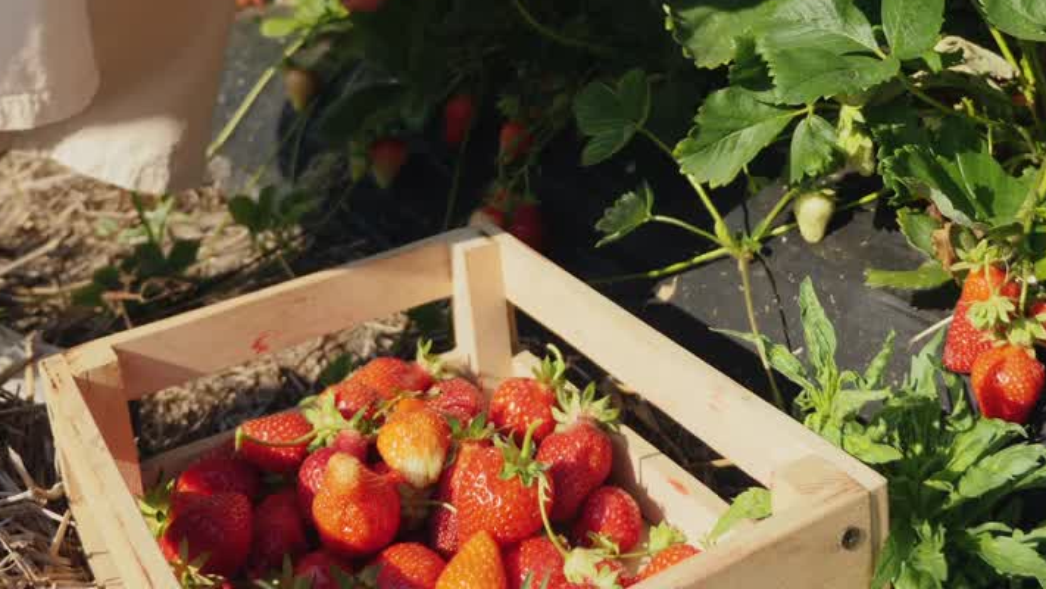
How far should the jaws open to grab the wooden slat located at 274,315, in inches?
1.0
What depth does the camera see the wooden slat located at 274,315 at, in inches?
28.8
